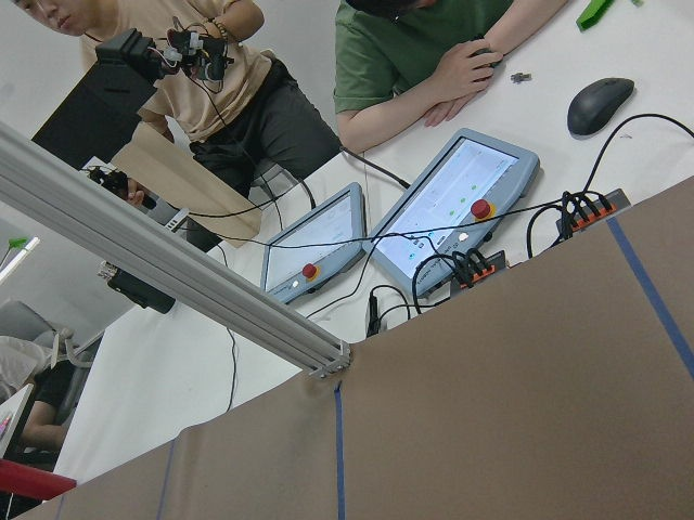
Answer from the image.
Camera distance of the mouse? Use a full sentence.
The depth of the mouse is 754 mm.
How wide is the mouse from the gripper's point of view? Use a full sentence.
Side to side, the width of the mouse is about 60 mm.
